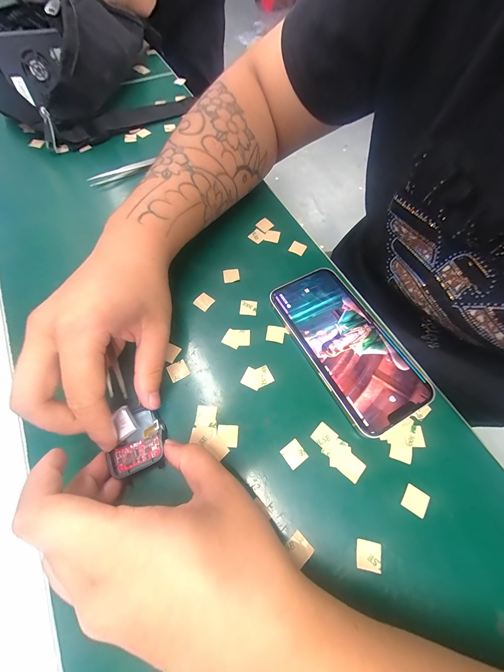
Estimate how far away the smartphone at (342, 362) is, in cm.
22.0
